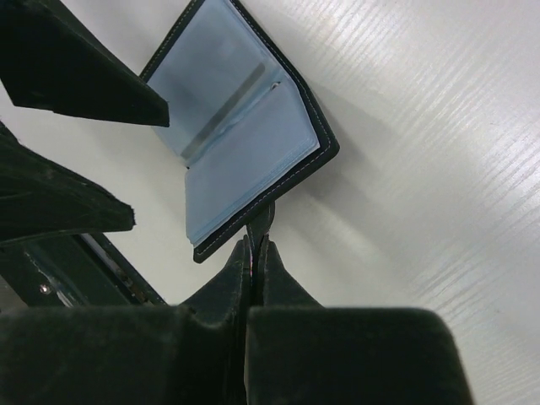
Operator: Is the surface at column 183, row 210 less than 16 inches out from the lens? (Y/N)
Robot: Y
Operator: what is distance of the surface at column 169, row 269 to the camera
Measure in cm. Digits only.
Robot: 27.2
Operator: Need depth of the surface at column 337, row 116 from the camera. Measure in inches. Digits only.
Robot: 7.6
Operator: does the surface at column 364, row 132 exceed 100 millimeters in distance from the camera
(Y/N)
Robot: Y
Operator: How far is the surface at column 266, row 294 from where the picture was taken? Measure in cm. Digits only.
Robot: 8.5
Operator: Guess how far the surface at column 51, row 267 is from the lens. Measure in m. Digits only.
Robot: 0.332
